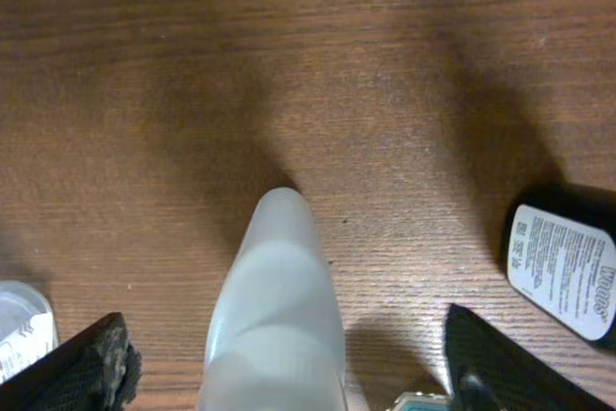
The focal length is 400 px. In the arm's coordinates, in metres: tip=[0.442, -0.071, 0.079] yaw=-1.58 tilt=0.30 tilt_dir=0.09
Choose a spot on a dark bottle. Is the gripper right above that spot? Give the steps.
Dark bottle: at (583, 232)
Spot straight below the gripper: (268, 335)
Offset right in the picture ≈ 0.101 m
Offset up in the picture ≈ 0.017 m
Picture right, in the arm's axes = (cos(yaw), sin(yaw)) = (cos(-1.58), sin(-1.58)) = (-0.009, -1.000)
Picture up, in the arm's axes = (-sin(yaw), cos(yaw)) = (1.000, -0.009)
Move = offset right × picture right + offset up × picture up = 0.101 × (-0.009, -1.000) + 0.017 × (1.000, -0.009) = (0.016, -0.101) m
New position = tip + move = (0.442, -0.071) + (0.016, -0.101) = (0.458, -0.172) m
Length of the move = √(0.016² + (-0.101)²) = 0.102 m
Lined up (within 0.02 m)? 0.102 ≥ 0.02, so no
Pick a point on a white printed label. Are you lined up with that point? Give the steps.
White printed label: at (564, 260)
Spot straight below the gripper: (268, 335)
Offset right in the picture ≈ 0.099 m
Offset up in the picture ≈ 0.006 m
Picture right, in the arm's axes = (cos(yaw), sin(yaw)) = (cos(-1.58), sin(-1.58)) = (-0.009, -1.000)
Picture up, in the arm's axes = (-sin(yaw), cos(yaw)) = (1.000, -0.009)
Move = offset right × picture right + offset up × picture up = 0.099 × (-0.009, -1.000) + 0.006 × (1.000, -0.009) = (0.005, -0.099) m
New position = tip + move = (0.442, -0.071) + (0.005, -0.099) = (0.447, -0.170) m
Length of the move = √(0.005² + (-0.099)²) = 0.099 m
Lined up (within 0.02 m)? 0.099 ≥ 0.02, so no
